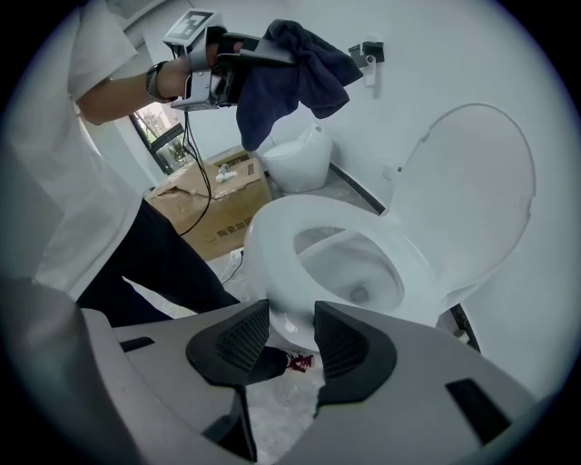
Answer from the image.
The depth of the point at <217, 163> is 1032 millimeters.
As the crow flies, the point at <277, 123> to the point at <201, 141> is 888 millimeters.
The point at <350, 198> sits 1153 millimeters from the camera.
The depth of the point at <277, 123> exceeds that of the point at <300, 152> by 307 millimeters.
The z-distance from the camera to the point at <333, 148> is 1287 millimeters.
